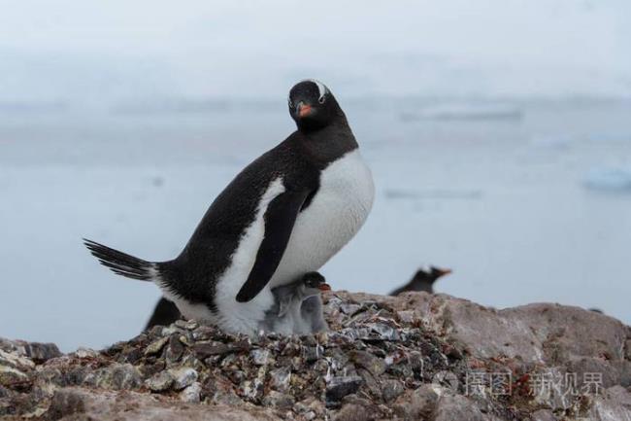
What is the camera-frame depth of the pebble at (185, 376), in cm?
528.5
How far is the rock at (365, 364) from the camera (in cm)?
557.8
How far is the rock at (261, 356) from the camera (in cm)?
549.8
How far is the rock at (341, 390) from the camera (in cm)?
530.9
